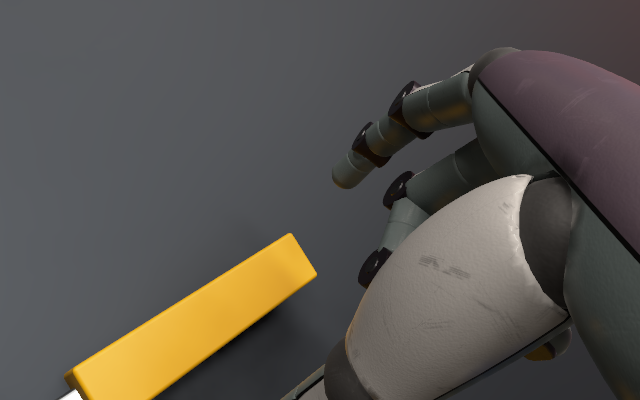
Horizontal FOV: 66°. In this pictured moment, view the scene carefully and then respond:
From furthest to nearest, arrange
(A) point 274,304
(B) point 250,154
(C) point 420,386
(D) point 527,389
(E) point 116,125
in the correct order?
(D) point 527,389 > (B) point 250,154 > (E) point 116,125 > (A) point 274,304 > (C) point 420,386

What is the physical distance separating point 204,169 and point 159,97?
53 mm

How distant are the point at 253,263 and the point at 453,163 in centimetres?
14.1

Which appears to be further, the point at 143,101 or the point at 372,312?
the point at 143,101

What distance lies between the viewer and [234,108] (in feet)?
1.095

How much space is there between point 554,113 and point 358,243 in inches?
10.43

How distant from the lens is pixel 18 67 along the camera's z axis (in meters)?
0.266

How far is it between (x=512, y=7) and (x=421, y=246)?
2.082ft

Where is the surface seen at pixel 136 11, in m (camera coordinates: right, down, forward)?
(-0.119, -0.122, 0.320)

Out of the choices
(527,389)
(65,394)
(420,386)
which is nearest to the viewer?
(420,386)

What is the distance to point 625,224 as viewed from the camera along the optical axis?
0.065 m

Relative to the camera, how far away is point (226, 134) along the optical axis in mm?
322

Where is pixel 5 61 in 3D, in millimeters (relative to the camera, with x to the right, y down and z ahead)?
(-167, -74, 264)

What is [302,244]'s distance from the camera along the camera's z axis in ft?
1.060

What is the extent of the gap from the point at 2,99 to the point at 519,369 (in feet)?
1.295

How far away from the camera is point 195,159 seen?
11.95 inches

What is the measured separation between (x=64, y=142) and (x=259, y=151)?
0.117 m

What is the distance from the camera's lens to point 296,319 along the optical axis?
30.1 cm

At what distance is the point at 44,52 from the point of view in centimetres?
27.7

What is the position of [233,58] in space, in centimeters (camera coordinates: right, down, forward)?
(-6.1, -10.0, 34.9)

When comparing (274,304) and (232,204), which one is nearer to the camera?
(274,304)

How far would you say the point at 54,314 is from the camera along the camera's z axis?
23.3 cm

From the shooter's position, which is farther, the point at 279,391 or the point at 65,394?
the point at 279,391
